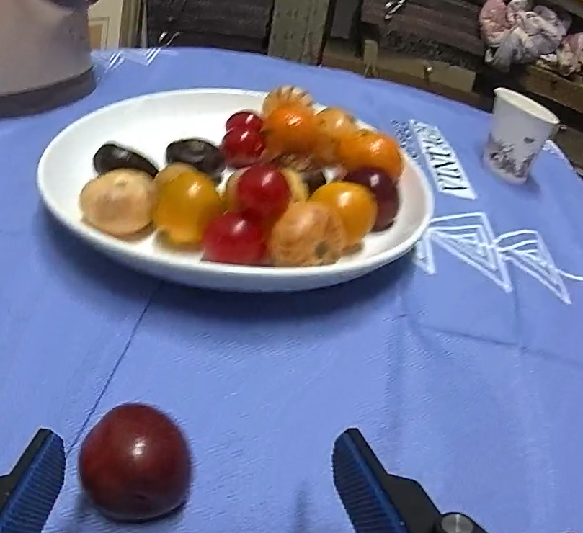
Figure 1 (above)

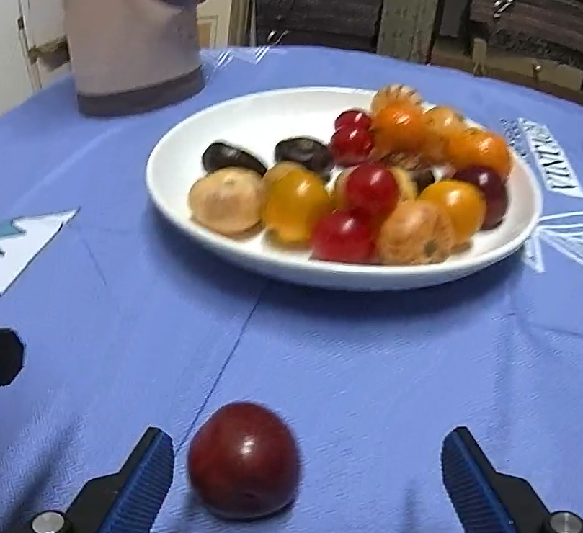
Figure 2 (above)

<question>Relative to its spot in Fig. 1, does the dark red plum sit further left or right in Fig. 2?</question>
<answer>right</answer>
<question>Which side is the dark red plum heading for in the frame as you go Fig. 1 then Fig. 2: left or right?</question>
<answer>right</answer>
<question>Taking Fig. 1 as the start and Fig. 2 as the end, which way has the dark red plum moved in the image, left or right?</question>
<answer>right</answer>
